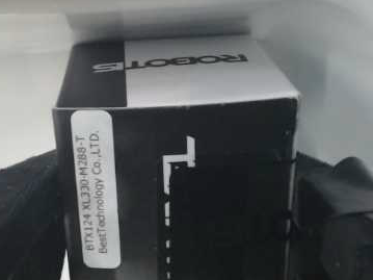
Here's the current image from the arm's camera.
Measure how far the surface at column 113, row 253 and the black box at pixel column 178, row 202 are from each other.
The straight-line distance between the surface at column 113, row 253 and the black box at pixel column 178, row 202 is 1.6 cm.
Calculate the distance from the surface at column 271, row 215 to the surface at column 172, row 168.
The actual distance between the surface at column 271, row 215 and the surface at column 172, row 168 is close to 2.0 cm.
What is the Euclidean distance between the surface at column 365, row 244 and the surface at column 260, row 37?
The surface at column 260, row 37 lies at a distance from the surface at column 365, row 244 of about 8.4 cm.
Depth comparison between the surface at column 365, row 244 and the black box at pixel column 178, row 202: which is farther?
Of the surface at column 365, row 244 and the black box at pixel column 178, row 202, the one sitting further away is the black box at pixel column 178, row 202.
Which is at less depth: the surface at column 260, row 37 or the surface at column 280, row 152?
Looking at the surface at column 260, row 37 and the surface at column 280, row 152, what sits nearer the lens is the surface at column 280, row 152.
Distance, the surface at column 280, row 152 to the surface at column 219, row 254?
Going straight from the surface at column 280, row 152 to the surface at column 219, row 254 covers 2.3 cm.
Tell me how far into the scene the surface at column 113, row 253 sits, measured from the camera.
Measured from the camera, the surface at column 113, row 253 is 12.5 cm away.
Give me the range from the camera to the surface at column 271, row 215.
The surface at column 271, row 215 appears at a camera distance of 12.3 cm.
